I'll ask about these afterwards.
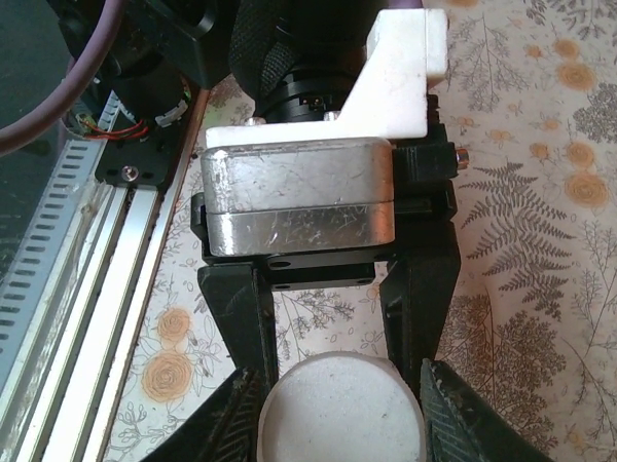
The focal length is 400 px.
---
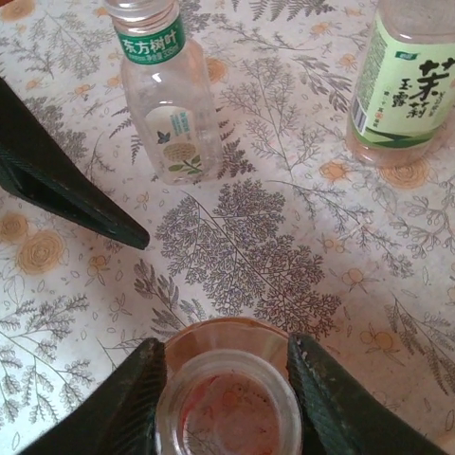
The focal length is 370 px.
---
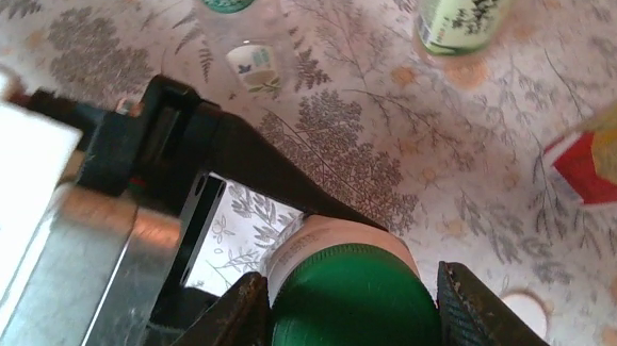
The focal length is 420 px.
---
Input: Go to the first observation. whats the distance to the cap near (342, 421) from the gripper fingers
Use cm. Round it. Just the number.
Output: 1
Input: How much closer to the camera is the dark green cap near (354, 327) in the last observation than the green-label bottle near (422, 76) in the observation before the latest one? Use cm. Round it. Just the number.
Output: 13
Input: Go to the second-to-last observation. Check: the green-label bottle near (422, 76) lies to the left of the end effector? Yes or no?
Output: no
